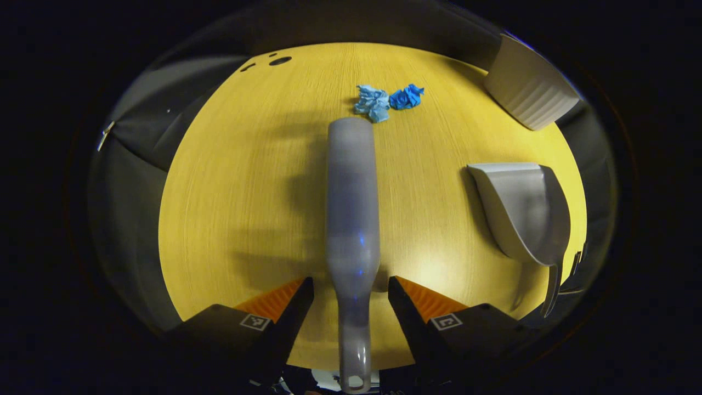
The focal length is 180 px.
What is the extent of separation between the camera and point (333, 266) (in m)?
0.11

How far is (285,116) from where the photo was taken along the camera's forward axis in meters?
0.19

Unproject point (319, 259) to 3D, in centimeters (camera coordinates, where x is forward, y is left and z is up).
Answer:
(15.1, 2.8, -6.1)

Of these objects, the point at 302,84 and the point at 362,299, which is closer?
the point at 362,299

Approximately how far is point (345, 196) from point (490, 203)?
0.16 metres

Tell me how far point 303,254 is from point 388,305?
0.331 ft

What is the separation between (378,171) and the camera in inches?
6.67

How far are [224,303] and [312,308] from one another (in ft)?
0.40

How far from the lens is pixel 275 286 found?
144mm

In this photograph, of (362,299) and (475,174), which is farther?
(475,174)

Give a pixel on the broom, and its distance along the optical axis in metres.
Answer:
[352,219], 0.115 metres

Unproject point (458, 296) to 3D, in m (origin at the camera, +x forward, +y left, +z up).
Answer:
(0.138, -0.119, -0.119)

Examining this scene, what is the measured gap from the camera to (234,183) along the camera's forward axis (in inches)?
6.66

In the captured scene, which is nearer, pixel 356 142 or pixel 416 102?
pixel 356 142

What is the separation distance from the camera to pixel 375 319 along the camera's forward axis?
13.7 centimetres

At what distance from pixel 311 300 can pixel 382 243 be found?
8.7cm

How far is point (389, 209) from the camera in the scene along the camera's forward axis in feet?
0.53

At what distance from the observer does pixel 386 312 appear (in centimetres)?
13.9
